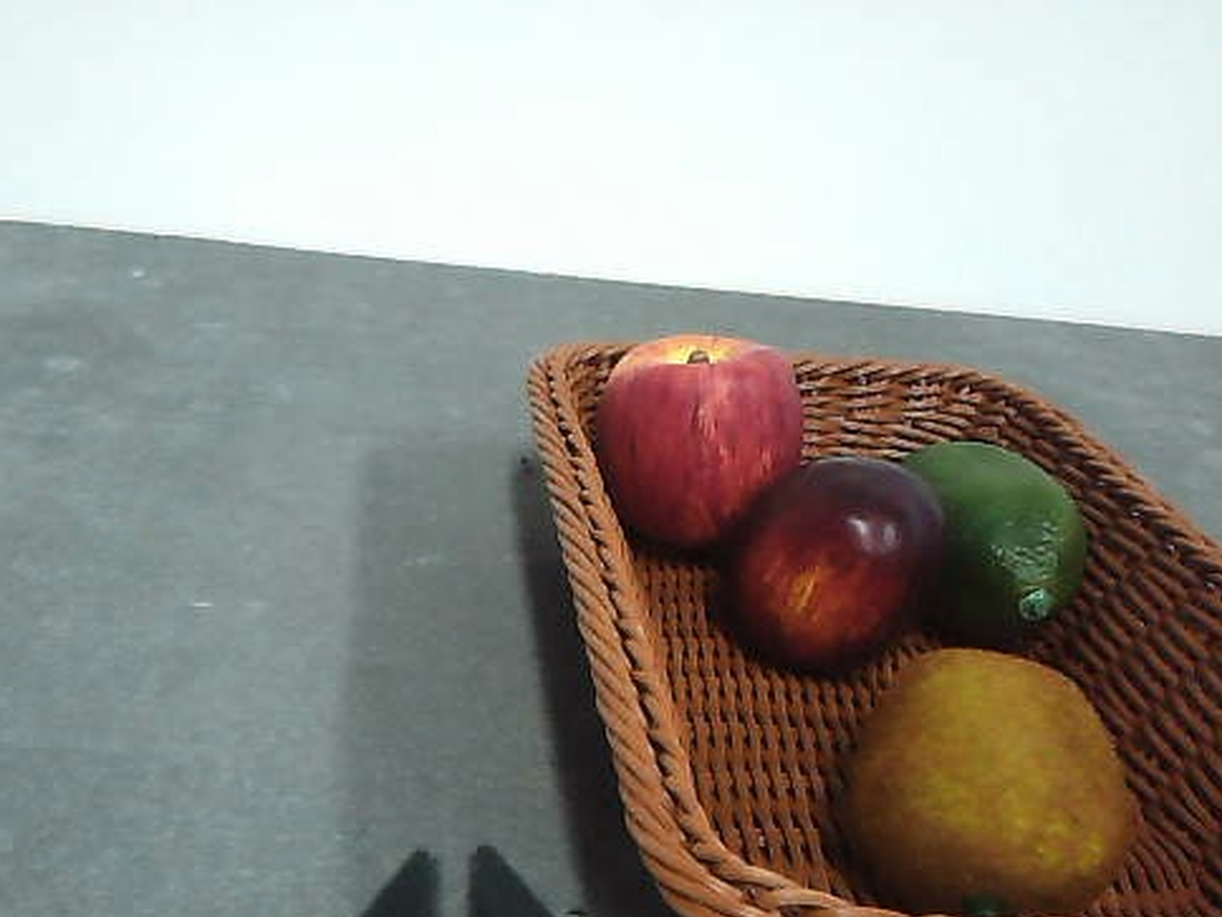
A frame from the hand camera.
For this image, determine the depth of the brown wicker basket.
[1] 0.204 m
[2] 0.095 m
1
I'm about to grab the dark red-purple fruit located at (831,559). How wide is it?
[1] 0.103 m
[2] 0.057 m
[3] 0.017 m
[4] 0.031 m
2
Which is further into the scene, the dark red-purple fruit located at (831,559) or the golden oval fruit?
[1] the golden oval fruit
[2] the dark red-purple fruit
2
